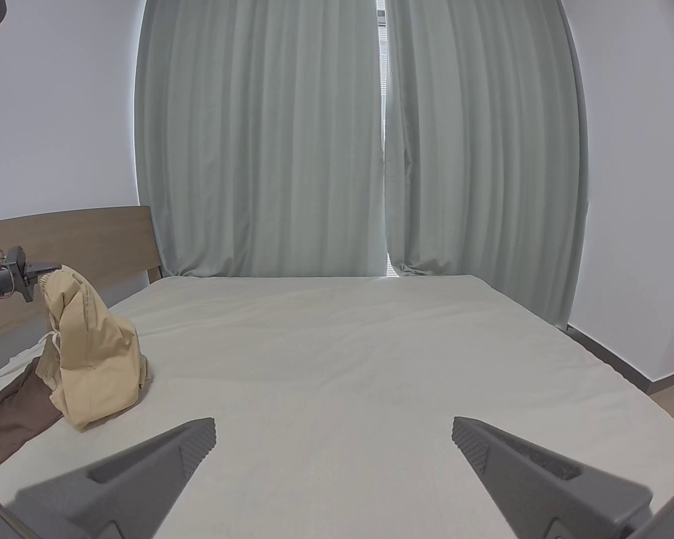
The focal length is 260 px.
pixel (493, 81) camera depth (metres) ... 1.15
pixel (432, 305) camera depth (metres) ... 0.98
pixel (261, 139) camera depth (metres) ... 1.29
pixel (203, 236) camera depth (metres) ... 1.43
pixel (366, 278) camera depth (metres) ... 1.39
